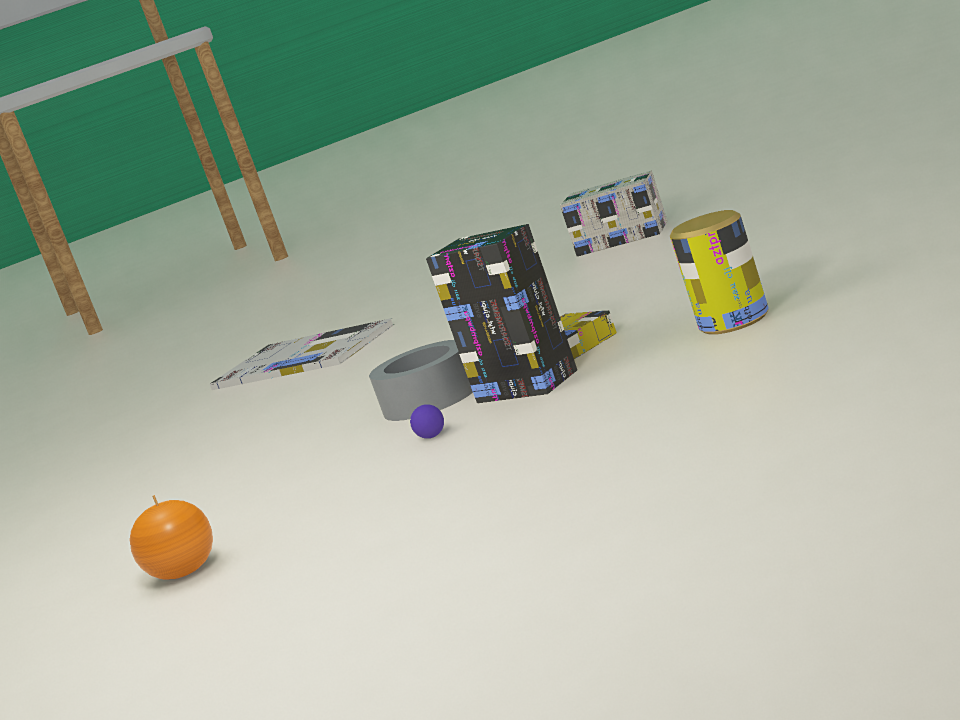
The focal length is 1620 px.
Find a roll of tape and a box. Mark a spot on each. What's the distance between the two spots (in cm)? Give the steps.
Roll of tape: at (422, 382), depth ~ 170.5 cm
Box: at (614, 213), depth ~ 219.5 cm
Difference in the image plane ~ 32.9 cm
Depth difference = 219.5 - 170.5 = 49.0 cm
Straight-line distance = sqrt(difference in the image plane**2 + depth difference**2) = sqrt(32.9**2 + 49.0**2) = 59.0 cm
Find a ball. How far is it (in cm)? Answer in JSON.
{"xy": [427, 421], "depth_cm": 160.7}
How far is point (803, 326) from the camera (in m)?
1.566
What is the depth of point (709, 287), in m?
1.617
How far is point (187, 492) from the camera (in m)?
1.738
